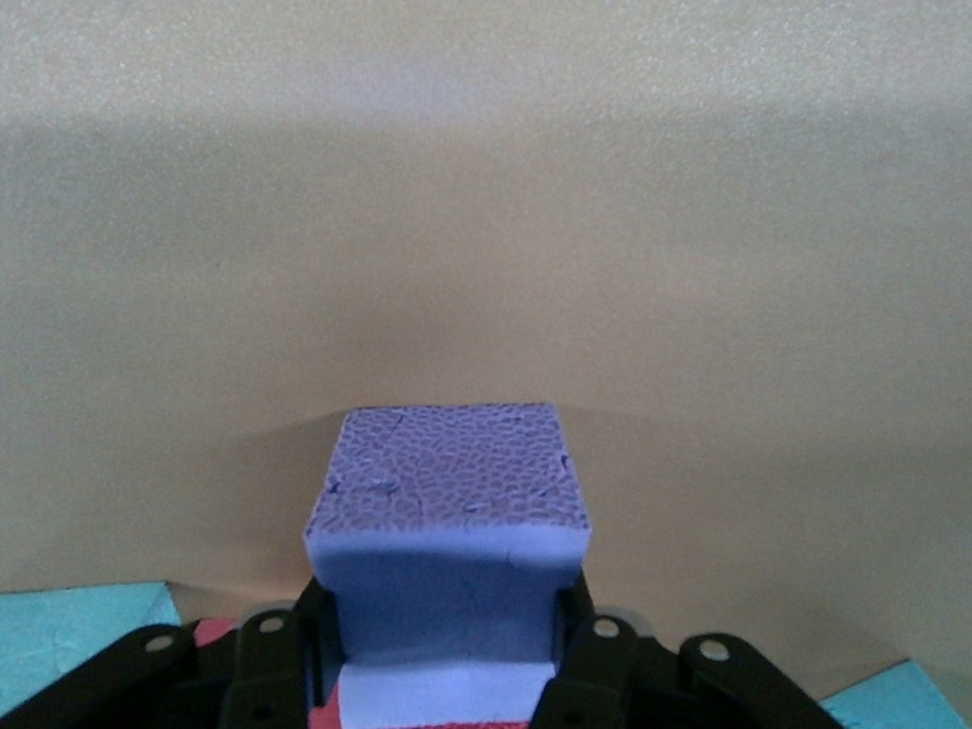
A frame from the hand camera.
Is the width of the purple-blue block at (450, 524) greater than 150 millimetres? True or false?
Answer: false
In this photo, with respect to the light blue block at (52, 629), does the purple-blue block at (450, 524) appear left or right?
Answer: right
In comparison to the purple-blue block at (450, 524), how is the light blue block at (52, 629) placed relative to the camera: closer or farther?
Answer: farther
